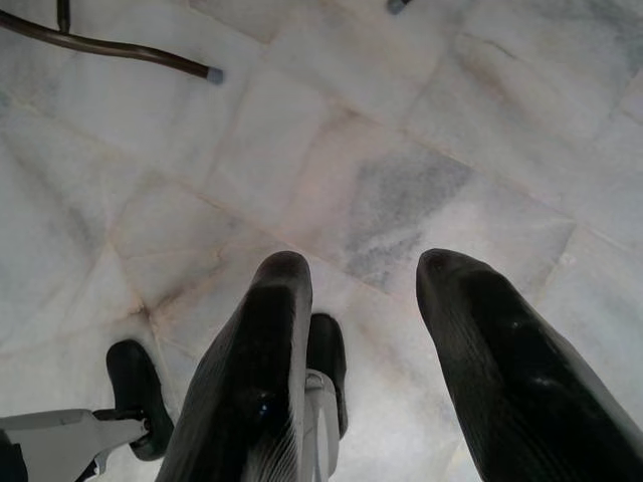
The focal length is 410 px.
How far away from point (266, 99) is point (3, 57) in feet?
1.753

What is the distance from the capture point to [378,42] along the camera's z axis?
70.8 centimetres

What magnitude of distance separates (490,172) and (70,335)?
0.773m

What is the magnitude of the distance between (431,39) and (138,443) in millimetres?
812

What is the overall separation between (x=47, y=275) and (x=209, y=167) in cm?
34.9

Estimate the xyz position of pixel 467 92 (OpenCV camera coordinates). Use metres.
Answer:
(0.248, -0.248, 0.687)

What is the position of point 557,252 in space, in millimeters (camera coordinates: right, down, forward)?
(381, 23, 652)

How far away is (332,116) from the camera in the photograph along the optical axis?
0.702 metres

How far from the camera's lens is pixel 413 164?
682mm

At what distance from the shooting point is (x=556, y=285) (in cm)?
64.8

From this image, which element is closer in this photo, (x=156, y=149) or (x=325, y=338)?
(x=325, y=338)

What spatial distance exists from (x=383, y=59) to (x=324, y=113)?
0.464 feet

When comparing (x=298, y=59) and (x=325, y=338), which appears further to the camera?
(x=298, y=59)

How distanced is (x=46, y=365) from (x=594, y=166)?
0.989 metres

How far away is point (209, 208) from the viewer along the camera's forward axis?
703 millimetres

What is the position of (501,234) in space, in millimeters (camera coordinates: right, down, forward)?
(294, -6, 660)

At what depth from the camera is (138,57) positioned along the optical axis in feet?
2.110

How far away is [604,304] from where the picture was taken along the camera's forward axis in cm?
64.1

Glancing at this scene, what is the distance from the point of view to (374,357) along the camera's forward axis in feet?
2.154

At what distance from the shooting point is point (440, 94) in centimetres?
69.0
